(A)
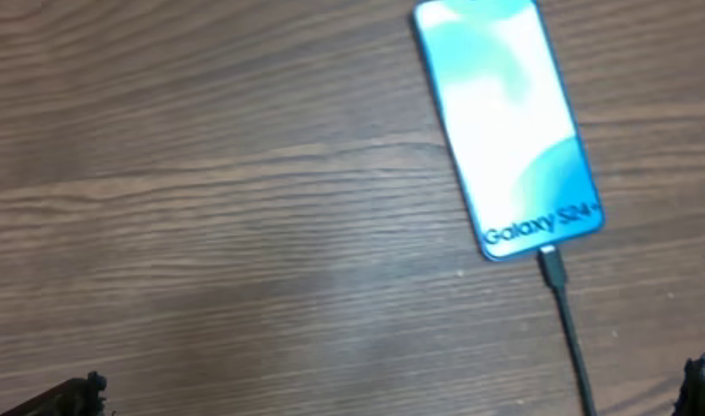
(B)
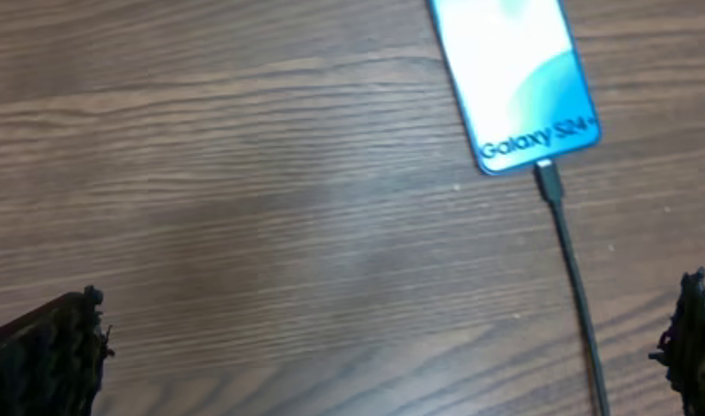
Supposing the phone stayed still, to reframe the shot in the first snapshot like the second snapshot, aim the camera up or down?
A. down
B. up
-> A.
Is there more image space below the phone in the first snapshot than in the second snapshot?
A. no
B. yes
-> A.
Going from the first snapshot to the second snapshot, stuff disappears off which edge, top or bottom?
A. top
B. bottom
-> A.
